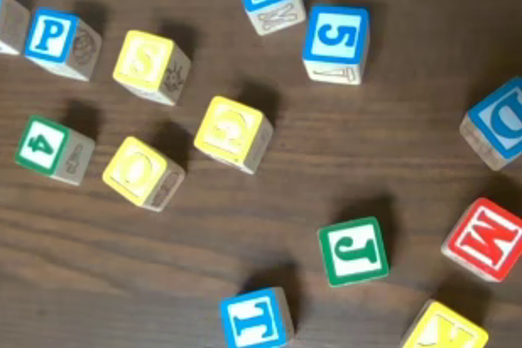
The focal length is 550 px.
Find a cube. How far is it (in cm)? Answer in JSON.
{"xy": [337, 43], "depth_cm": 28.1}
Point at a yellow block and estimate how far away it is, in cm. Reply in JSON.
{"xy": [445, 342], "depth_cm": 25.9}
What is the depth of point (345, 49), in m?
0.28
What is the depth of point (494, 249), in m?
0.26
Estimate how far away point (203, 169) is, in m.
0.33
